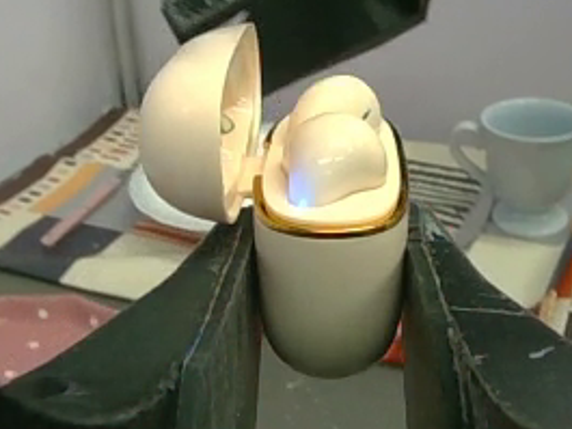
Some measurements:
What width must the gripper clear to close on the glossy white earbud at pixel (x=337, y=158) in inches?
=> 0.6 inches.
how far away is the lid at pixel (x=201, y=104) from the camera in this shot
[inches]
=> 4.5 inches.
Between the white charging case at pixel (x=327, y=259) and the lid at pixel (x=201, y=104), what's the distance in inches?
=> 1.1 inches.
